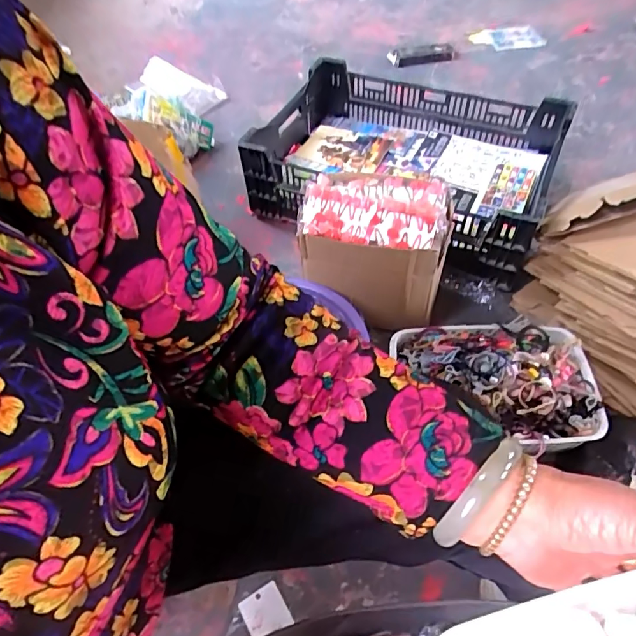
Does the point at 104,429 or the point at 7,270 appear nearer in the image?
the point at 7,270

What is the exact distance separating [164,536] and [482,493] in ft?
0.760

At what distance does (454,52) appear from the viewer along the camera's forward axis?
143.7 cm

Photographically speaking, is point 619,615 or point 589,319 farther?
point 589,319

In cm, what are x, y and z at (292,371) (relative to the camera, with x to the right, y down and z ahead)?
(-1.6, 3.3, 28.7)

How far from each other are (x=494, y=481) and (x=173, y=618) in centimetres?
58.6

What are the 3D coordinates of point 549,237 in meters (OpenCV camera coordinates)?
(0.403, -0.140, 0.821)

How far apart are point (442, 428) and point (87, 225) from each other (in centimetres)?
21.0

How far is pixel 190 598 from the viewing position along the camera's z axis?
66.8cm

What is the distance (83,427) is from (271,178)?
87.1 centimetres

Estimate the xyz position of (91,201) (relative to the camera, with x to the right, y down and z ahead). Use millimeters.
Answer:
(-96, -49, 200)

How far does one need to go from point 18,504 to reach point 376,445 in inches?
6.84

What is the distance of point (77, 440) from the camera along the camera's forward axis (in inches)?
7.89

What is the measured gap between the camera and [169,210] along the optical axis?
0.782 ft

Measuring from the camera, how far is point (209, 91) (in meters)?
1.496

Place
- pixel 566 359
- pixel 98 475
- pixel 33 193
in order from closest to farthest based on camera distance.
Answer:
1. pixel 33 193
2. pixel 98 475
3. pixel 566 359

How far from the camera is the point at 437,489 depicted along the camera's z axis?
0.266 m

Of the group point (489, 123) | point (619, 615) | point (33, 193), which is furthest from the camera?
point (489, 123)

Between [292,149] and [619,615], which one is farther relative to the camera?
[292,149]

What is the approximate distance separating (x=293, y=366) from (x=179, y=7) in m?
2.414

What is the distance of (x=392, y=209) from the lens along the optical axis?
2.420 ft

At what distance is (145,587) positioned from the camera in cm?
32.9

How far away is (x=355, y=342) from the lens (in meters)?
0.304
